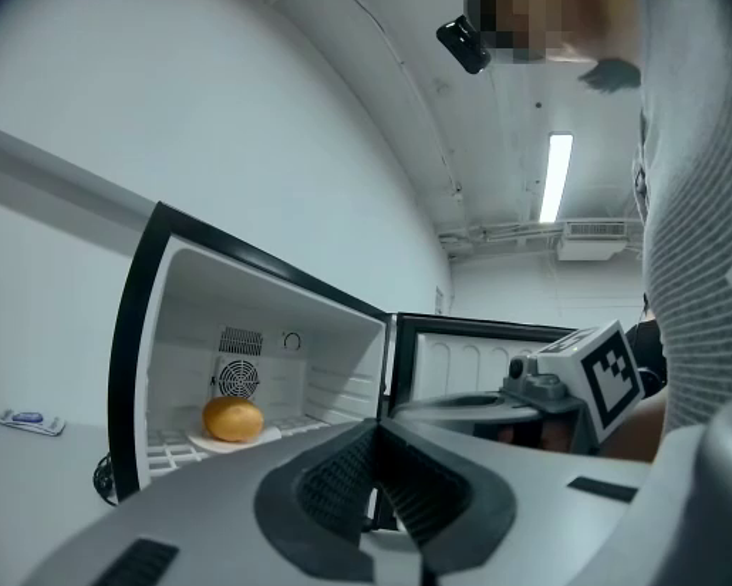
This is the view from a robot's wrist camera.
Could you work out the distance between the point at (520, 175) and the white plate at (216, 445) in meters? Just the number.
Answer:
3.00
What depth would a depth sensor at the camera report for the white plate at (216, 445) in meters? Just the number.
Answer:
0.23
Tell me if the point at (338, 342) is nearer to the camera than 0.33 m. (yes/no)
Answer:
no
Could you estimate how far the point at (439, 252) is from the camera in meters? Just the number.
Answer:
2.95
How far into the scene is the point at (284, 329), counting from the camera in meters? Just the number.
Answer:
0.48
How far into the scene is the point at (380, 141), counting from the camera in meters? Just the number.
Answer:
1.77
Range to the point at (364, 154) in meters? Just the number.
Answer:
1.53
